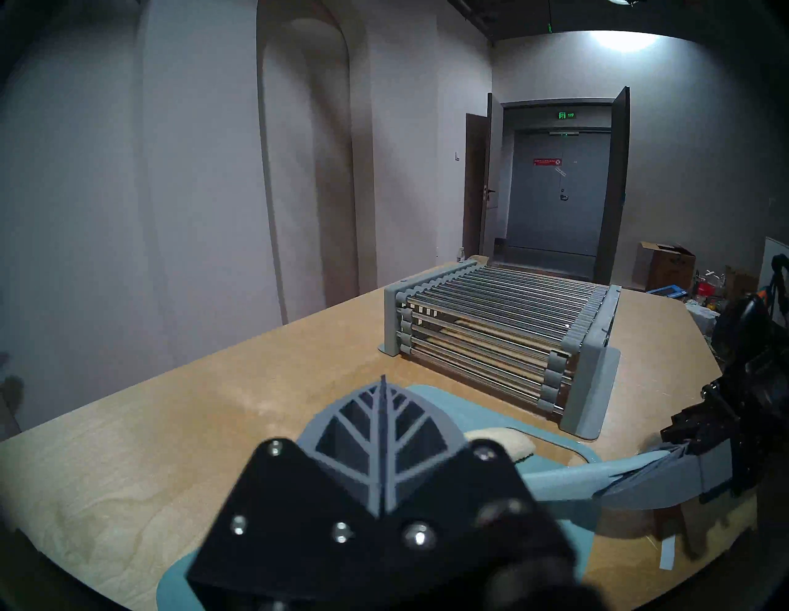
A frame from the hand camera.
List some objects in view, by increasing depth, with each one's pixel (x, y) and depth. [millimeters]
- metal dish rack: [539, 341]; 250 mm
- cardboard box: [656, 266]; 2467 mm
- gray door: [619, 153]; 2498 mm
- gray door: [495, 110]; 3210 mm
- gray door: [558, 190]; 4804 mm

